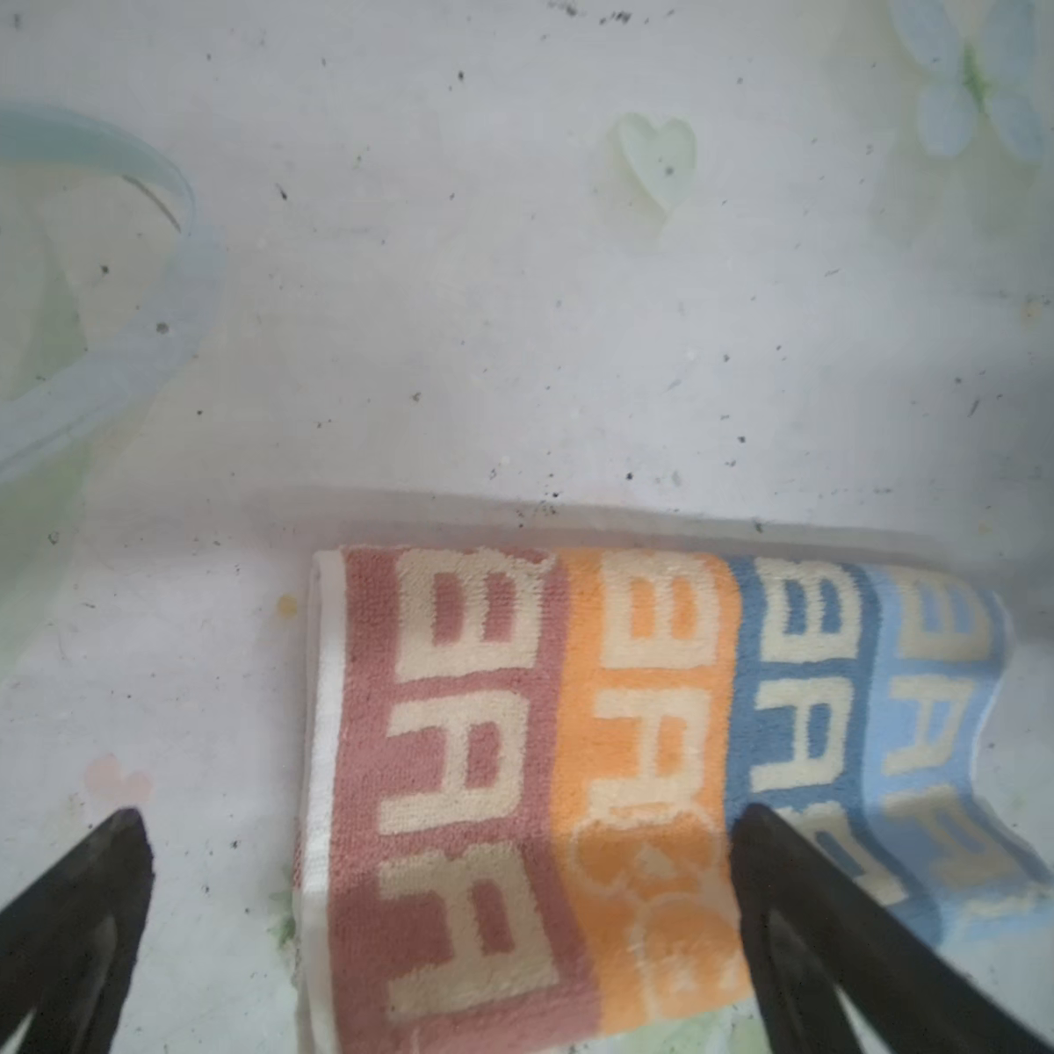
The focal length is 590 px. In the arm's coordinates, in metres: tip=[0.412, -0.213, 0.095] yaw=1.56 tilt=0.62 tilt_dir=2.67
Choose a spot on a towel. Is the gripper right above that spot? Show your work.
Towel: at (562, 708)
Spot straight below the gripper: (364, 734)
Error right in the image ~ 0.059 m
Error up in the image ~ 0.003 m
Image right, in the arm's axes = (cos(yaw), sin(yaw)) = (cos(1.56), sin(1.56)) = (0.011, 1.000)
Image up, in the arm's axes = (-sin(yaw), cos(yaw)) = (-1.000, 0.011)
Move = error right * image right + error up * image up = 0.059 * (0.011, 1.000) + 0.003 * (-1.000, 0.011) = (-0.002, 0.059) m
Target = tip + move = (0.412, -0.213) + (-0.002, 0.059) = (0.410, -0.154) m
Distance to move = sqrt((-0.002)**2 + 0.059**2) = 0.059 m
Lined up (within 0.02 m)? 0.059 >= 0.02, so no
